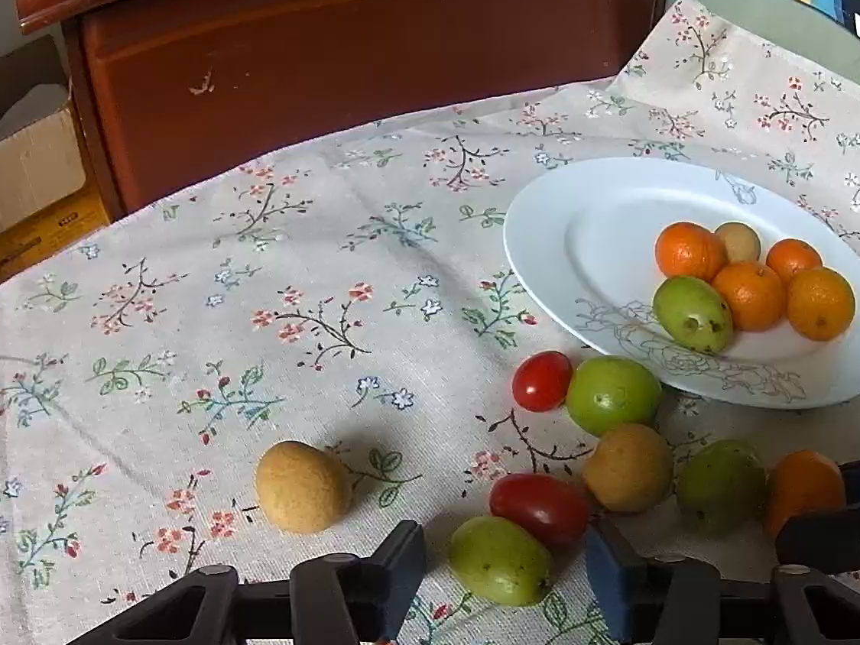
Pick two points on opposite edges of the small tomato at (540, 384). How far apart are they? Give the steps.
True size ≈ 2.3 cm
Endpoints: (532, 412), (550, 350)
Apparent size = √((550 - 532)² + (412 - 350)²) = 65 px
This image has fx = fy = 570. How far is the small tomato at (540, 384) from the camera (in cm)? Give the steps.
Distance from the camera = focal length · true size / apparent size = 570 · 2.3 / 65 = 20.2 cm
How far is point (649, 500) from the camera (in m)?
0.173
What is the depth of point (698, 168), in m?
0.333
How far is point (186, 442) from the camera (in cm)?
18.9
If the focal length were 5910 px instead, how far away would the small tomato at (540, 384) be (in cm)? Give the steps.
Distance from the camera = focal length · true size / apparent size = 5910 · 2.3 / 65 = 209.1 cm
